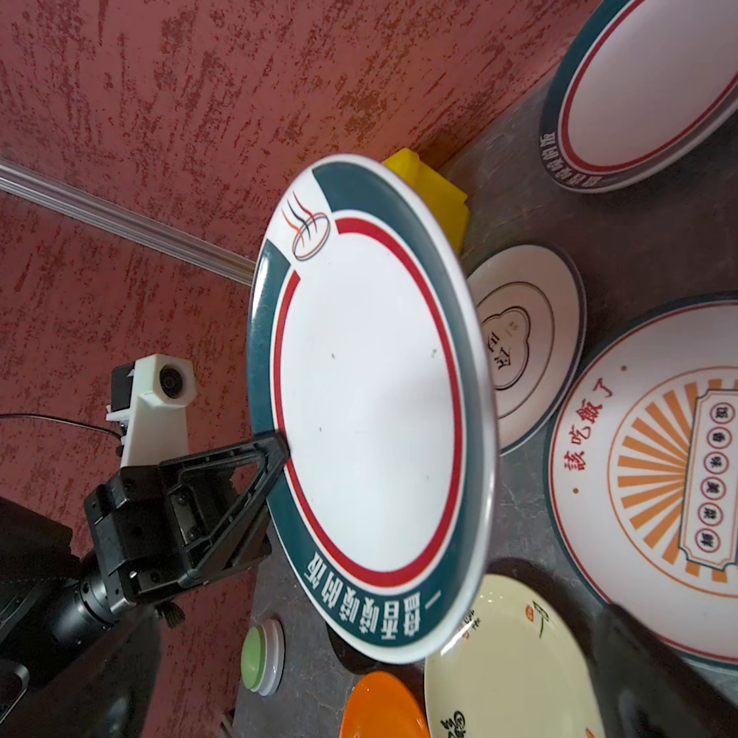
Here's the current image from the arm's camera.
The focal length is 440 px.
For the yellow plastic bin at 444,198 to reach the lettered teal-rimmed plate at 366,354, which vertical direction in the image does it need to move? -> down
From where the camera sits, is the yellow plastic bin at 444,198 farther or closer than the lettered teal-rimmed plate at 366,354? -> farther
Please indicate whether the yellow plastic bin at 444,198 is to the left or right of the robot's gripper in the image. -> right
